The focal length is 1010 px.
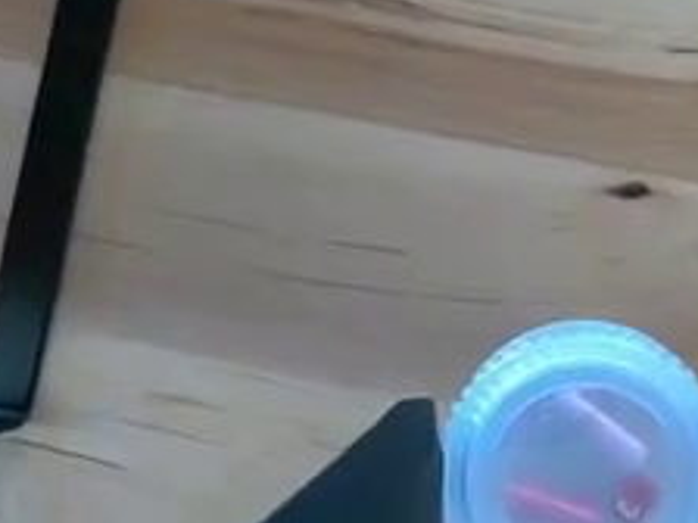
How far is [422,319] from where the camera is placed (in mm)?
167

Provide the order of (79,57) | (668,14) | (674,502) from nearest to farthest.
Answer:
(674,502) < (668,14) < (79,57)

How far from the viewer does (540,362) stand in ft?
0.337

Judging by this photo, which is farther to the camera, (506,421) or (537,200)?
(537,200)

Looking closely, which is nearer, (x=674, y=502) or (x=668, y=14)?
(x=674, y=502)

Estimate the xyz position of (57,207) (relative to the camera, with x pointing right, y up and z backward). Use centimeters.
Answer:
(-4.9, 0.9, -18.1)

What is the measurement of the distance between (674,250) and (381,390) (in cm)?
5.3

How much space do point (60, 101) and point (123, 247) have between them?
0.092ft

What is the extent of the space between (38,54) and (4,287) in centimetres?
4.1

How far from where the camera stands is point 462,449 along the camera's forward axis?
0.341ft

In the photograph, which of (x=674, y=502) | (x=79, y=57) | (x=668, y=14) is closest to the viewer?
(x=674, y=502)

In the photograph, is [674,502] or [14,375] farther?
[14,375]

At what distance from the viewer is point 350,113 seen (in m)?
0.172

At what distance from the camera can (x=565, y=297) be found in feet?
0.531

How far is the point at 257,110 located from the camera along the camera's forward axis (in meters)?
0.175

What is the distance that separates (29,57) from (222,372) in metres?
0.065

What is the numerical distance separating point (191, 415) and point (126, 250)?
0.030 meters

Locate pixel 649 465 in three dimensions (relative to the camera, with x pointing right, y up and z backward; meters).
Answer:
(0.031, -0.021, -0.099)

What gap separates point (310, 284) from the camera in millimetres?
171

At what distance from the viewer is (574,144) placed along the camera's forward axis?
16.3 centimetres

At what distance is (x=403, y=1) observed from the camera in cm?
17.1

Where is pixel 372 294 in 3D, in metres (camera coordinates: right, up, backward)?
(0.004, -0.005, -0.169)

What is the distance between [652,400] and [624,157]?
0.071m
